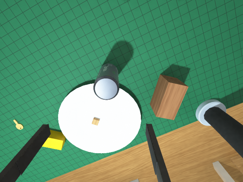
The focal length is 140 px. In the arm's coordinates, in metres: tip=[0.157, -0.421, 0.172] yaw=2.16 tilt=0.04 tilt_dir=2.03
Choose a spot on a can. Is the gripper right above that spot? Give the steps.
Can: at (107, 82)
Where the gripper would land: (106, 78)
Gap right in the picture ≈ 0.000 m
Gap up in the picture ≈ -0.009 m
Picture right, in the arm's axes = (cos(yaw), sin(yaw)) = (cos(2.16), sin(2.16)) = (-0.556, 0.831)
Picture up, in the arm's axes = (-sin(yaw), cos(yaw)) = (-0.831, -0.556)
Move = gap right × picture right + gap up × picture up = 0.000 × (-0.556, 0.831) + (-0.009) × (-0.831, -0.556) = (0.007, 0.005) m
Target = tip + move = (0.157, -0.421) + (0.007, 0.005) = (0.164, -0.416) m
Length of the move = √(0.007² + 0.005²) = 0.009 m
Lined up (within 0.02 m)? 0.009 < 0.02, so yes
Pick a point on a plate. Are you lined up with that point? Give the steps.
Plate: at (110, 125)
Where the gripper would land: (106, 78)
Gap right in the picture ≈ -0.006 m, after correcting for the viewing angle (in raw pixels, the point is right of the landing spot)
Gap up in the picture ≈ -0.204 m
Picture right, in the arm's axes = (cos(yaw), sin(yaw)) = (cos(2.16), sin(2.16)) = (-0.556, 0.831)
Picture up, in the arm's axes = (-sin(yaw), cos(yaw)) = (-0.831, -0.556)
Move = gap right × picture right + gap up × picture up = -0.006 × (-0.556, 0.831) + (-0.204) × (-0.831, -0.556) = (0.173, 0.108) m
Target = tip + move = (0.157, -0.421) + (0.173, 0.108) = (0.330, -0.313) m
Length of the move = √(0.173² + 0.108²) = 0.204 m
Lined up (within 0.02 m)? 0.204 ≥ 0.02, so no
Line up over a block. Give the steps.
Block: at (168, 97)
Where the gripper would land: (106, 78)
Gap right in the picture ≈ 0.150 m
Gap up in the picture ≈ -0.071 m
Picture right, in the arm's axes = (cos(yaw), sin(yaw)) = (cos(2.16), sin(2.16)) = (-0.556, 0.831)
Picture up, in the arm's axes = (-sin(yaw), cos(yaw)) = (-0.831, -0.556)
Move = gap right × picture right + gap up × picture up = 0.150 × (-0.556, 0.831) + (-0.071) × (-0.831, -0.556) = (-0.024, 0.164) m
Target = tip + move = (0.157, -0.421) + (-0.024, 0.164) = (0.133, -0.257) m
Length of the move = √((-0.024)² + 0.164²) = 0.166 m
Lined up before the move (within 0.02 m)? 0.166 ≥ 0.02, so no
